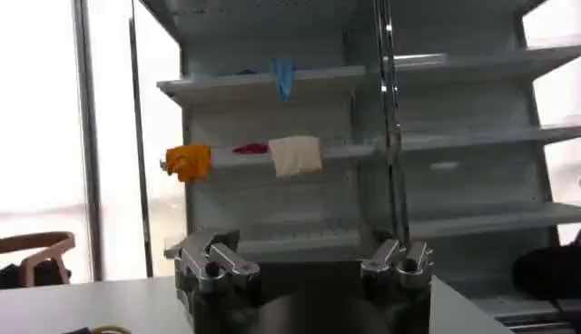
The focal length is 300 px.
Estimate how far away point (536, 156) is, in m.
1.581
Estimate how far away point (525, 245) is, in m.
1.520
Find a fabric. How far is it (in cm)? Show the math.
Location: (295, 151)
Endpoints: (272, 159), (320, 151)
Span in the image = sqrt((320 - 272)^2 + (159 - 151)^2) = 49 px
Real span: about 19.5 cm
Distance = focal length * real span / span in the image = 300 * 19.5 / 49 = 119.4 cm
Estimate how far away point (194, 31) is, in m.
1.564
